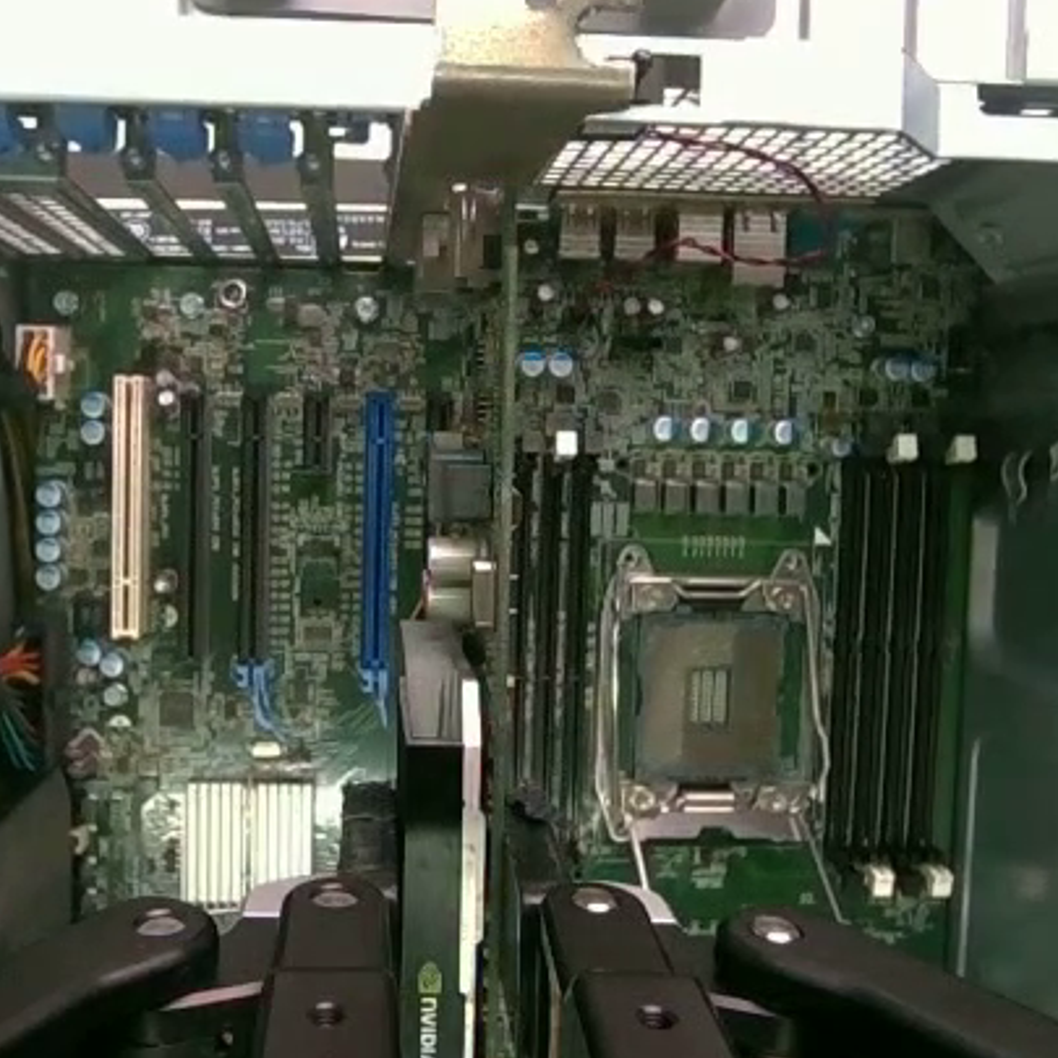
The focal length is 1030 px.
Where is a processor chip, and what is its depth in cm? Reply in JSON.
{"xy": [709, 670], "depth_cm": 35.4}
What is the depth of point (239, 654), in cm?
34.8
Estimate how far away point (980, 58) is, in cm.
36.9
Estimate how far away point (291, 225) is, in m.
0.29
